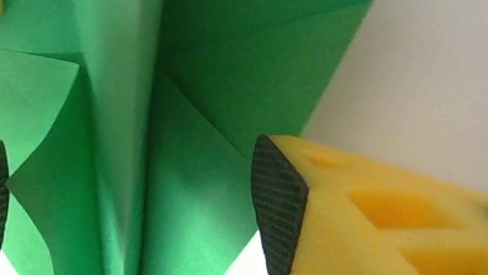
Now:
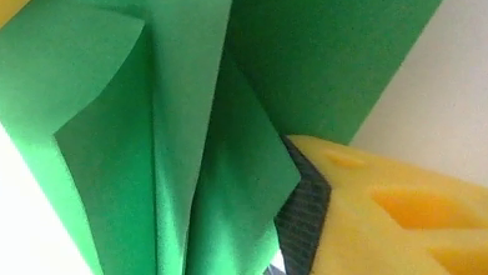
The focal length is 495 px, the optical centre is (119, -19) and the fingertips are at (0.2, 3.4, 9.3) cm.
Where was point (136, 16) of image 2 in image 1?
[71, 61]
